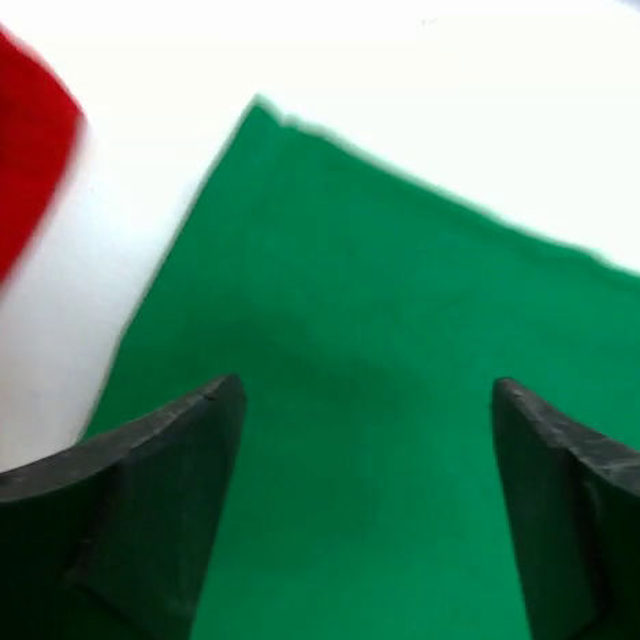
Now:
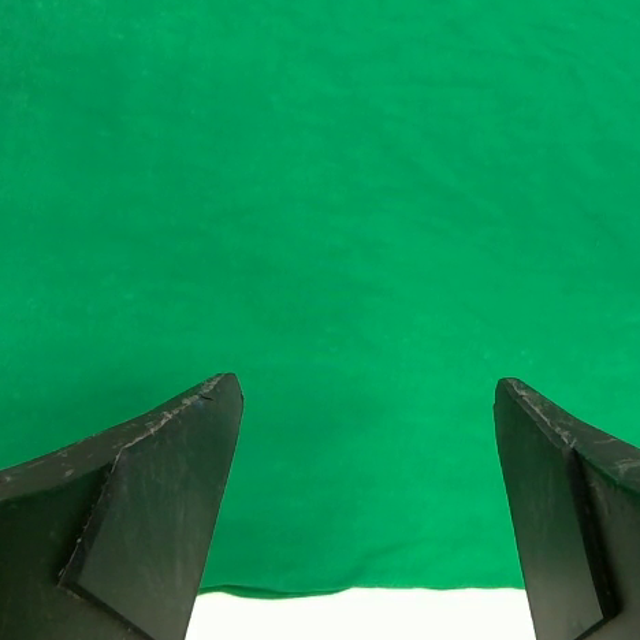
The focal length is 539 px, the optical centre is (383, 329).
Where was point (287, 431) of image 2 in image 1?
out of view
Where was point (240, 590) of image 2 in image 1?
out of view
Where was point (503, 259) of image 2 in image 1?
out of view
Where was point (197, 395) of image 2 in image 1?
on the gripper
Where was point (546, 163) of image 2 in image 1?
out of view
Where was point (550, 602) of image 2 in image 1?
on the gripper
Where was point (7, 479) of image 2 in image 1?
on the gripper
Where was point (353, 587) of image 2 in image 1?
out of view
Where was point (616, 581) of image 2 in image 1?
on the gripper
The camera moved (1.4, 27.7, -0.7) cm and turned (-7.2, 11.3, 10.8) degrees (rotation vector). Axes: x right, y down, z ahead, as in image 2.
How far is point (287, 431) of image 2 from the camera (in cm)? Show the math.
Match in image 1: out of view, so can't triangulate
Depth ~ 22.1 cm
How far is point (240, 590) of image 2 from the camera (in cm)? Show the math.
Match in image 1: out of view, so can't triangulate
Depth ~ 21.4 cm
